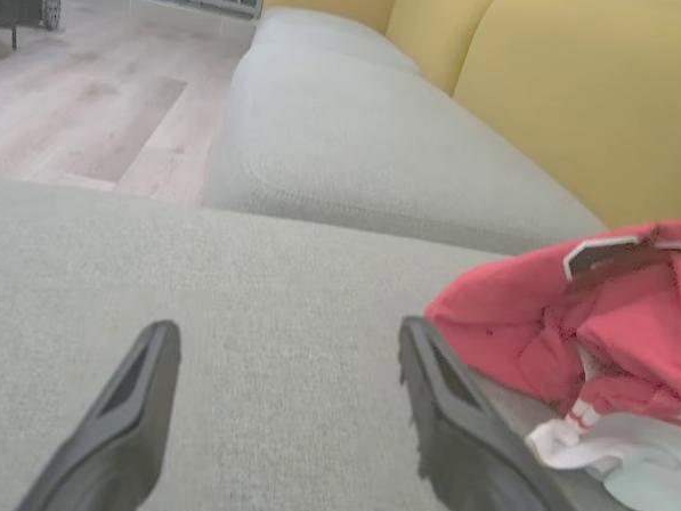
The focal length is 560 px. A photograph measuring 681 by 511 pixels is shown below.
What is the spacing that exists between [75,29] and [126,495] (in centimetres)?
334.9

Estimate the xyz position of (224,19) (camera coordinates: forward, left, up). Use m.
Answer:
(3.817, 0.796, 1.606)

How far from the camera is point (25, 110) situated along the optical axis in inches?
64.62

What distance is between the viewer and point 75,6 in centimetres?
345.4

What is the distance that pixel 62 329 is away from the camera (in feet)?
0.942

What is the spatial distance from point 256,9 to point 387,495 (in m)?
4.125

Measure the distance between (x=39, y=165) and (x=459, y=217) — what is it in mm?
1096

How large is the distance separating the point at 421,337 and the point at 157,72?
2.659m

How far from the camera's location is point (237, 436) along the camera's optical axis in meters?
0.252

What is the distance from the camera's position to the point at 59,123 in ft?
5.293

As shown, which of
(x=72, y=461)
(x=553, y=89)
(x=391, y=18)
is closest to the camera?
(x=72, y=461)

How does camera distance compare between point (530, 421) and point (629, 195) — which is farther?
point (629, 195)

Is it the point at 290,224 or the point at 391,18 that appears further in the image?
the point at 391,18

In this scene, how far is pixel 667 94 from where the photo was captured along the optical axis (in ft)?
2.808

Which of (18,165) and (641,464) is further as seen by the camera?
(18,165)

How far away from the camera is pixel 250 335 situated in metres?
0.318

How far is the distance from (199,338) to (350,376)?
3.44 inches

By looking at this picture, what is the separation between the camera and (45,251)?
13.94 inches

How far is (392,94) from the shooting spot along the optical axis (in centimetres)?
121.9

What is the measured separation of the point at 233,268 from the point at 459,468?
32.1cm

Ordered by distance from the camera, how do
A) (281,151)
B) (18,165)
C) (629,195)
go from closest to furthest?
(281,151)
(629,195)
(18,165)

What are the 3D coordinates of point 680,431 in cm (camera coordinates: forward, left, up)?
(30.5, -18.0, -9.4)

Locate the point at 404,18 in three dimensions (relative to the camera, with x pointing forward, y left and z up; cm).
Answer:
(253.2, -27.4, 103.6)
